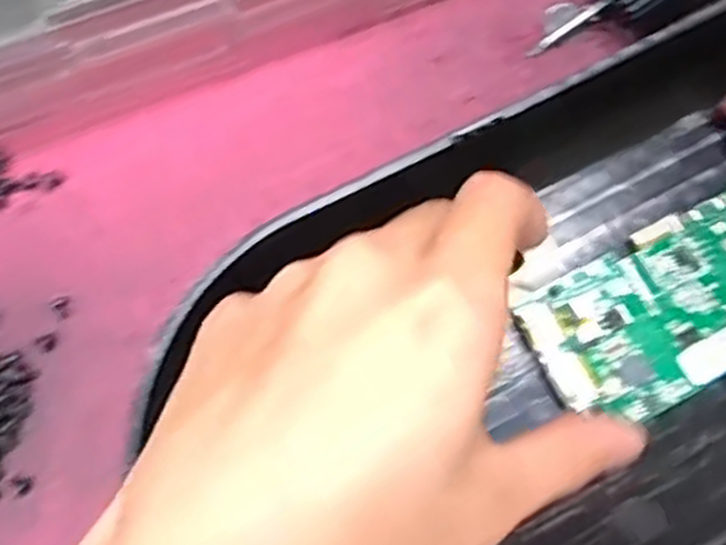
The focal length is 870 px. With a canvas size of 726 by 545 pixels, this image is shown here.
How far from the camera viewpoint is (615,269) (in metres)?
0.268

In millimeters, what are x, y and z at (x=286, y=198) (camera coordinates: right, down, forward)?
(-24, -24, 276)

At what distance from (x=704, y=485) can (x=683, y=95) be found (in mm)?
130

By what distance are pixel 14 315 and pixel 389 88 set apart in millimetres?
138

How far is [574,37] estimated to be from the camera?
0.298 meters

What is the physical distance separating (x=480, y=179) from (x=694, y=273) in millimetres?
88

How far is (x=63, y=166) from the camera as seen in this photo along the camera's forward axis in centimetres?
27.6

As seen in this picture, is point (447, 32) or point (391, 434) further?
point (447, 32)

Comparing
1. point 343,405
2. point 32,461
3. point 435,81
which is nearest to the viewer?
point 343,405

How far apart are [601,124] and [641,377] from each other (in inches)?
3.65

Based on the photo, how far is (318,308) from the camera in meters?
0.192

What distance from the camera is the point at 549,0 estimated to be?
299 millimetres

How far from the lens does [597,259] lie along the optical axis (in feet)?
0.887

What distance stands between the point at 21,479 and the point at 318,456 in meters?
0.122

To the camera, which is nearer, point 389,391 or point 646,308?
point 389,391

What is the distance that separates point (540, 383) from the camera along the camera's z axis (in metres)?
0.264

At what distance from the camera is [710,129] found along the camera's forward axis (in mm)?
285

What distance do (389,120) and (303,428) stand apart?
0.136m

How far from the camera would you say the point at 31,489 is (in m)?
0.256

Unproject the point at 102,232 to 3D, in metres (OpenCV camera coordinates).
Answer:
(-0.081, -0.013, 0.273)

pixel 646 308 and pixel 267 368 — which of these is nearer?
pixel 267 368

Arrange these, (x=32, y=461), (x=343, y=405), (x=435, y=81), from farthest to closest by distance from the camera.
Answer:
(x=435, y=81), (x=32, y=461), (x=343, y=405)

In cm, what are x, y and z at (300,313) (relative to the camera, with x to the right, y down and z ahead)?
(-1.4, 0.9, 19.6)
